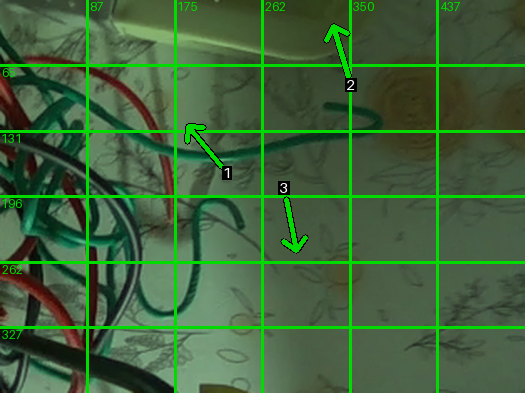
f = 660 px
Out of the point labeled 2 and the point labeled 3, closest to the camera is the point labeled 2.
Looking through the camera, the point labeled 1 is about 9.7in away.
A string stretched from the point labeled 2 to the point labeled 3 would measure 4.1in.
